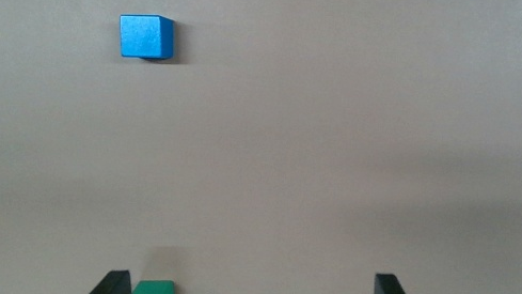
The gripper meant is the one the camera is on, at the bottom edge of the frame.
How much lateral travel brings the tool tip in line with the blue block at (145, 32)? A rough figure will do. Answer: left by 6 in
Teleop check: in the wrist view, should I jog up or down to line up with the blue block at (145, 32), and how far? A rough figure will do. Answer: up by 5 in
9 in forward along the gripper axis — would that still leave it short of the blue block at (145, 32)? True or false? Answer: true
